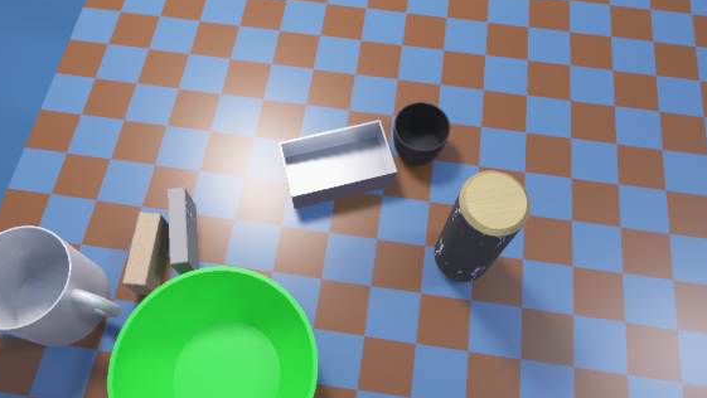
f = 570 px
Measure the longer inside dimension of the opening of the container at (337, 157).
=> Approximately 10 centimeters.
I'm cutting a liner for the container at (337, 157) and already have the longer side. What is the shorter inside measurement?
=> Approximately 6 centimeters.
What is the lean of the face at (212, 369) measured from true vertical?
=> Approximately 90°.
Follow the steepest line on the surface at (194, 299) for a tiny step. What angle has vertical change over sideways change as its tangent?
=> Approximately 59°.
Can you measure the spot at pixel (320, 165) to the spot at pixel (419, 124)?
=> Approximately 11 centimeters.
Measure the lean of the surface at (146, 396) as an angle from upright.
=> Approximately 34°.
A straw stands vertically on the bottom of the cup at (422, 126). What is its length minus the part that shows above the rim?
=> Approximately 4 centimeters.
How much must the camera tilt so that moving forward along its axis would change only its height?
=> Approximately 24°.
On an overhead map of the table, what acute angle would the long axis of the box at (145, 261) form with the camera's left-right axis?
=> Approximately 86°.
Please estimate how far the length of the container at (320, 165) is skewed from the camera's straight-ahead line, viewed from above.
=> Approximately 73°.
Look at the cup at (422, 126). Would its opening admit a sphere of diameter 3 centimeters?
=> Yes.
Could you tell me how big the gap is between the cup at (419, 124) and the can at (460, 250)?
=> Approximately 7 centimeters.
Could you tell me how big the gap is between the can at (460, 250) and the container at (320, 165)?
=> Approximately 7 centimeters.
